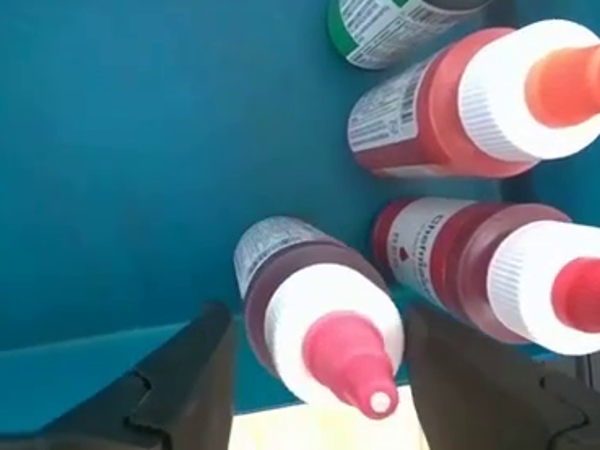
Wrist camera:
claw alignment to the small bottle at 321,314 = 0.1 centimetres left and 0.7 centimetres up
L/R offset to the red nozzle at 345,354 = 0.2 centimetres right
